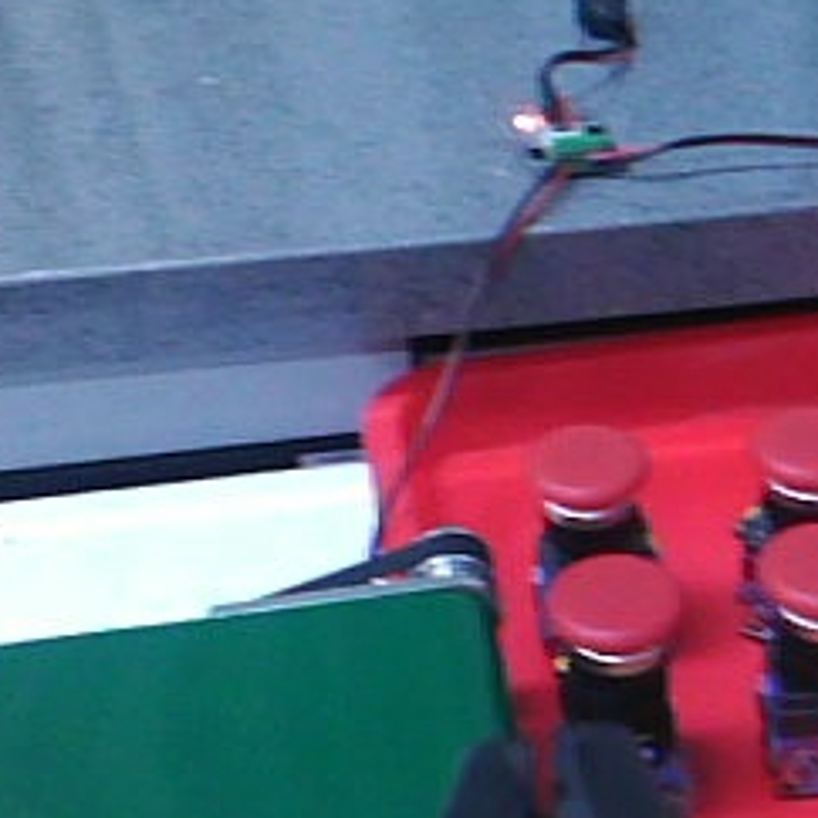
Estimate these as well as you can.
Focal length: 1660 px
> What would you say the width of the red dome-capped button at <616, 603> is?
3.5 cm.
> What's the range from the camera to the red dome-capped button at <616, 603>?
44.6 cm.
